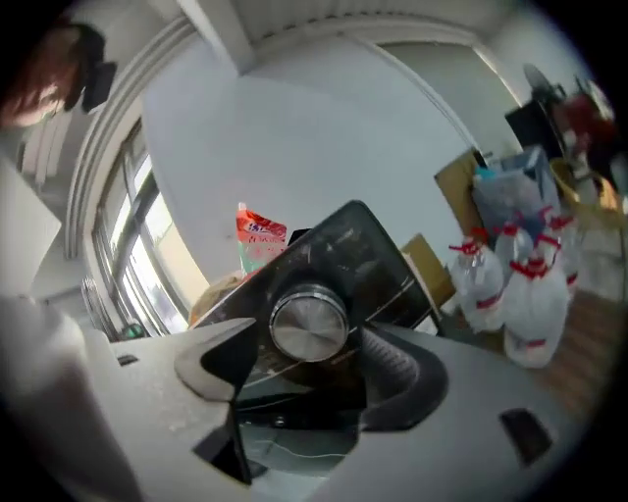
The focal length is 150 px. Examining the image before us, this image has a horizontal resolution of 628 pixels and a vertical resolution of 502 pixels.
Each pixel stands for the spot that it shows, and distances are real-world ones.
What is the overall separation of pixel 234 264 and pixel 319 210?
2.165ft

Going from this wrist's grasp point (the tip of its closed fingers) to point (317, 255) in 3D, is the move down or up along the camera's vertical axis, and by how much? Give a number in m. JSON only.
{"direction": "up", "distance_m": 0.048}

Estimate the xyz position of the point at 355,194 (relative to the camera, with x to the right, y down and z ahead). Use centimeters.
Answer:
(28.0, -33.1, 83.2)

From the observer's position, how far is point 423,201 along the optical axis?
31.43 inches

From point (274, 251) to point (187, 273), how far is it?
5.243 feet

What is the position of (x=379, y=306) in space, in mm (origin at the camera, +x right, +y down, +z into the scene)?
(68, 54, 130)

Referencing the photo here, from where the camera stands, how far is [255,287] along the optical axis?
0.343 ft

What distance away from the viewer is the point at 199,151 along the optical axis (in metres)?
0.86

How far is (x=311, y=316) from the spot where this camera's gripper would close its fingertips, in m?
0.03

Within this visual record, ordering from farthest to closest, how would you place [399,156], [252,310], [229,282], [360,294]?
[399,156], [229,282], [360,294], [252,310]

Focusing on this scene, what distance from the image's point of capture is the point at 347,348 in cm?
12.4

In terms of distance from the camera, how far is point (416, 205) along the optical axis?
806mm

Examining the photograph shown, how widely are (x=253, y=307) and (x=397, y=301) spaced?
0.421ft

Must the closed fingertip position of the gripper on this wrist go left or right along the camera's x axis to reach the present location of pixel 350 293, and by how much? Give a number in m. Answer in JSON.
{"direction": "right", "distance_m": 0.046}

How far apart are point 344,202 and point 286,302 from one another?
85.0 centimetres

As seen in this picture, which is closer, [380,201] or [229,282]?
[229,282]

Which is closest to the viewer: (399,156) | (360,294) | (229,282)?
(360,294)

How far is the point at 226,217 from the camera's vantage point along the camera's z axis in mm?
907

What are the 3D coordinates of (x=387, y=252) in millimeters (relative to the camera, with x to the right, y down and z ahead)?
(72, 2, 127)

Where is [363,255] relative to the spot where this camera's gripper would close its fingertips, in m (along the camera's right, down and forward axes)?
(0.056, -0.048, 0.022)

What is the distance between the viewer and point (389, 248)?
0.417 feet

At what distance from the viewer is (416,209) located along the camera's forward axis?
2.655 ft

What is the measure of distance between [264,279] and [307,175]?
2.871 ft

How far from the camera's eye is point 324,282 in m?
0.14

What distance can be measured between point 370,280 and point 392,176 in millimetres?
951

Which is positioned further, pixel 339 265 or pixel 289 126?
pixel 289 126

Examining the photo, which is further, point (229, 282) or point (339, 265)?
point (229, 282)
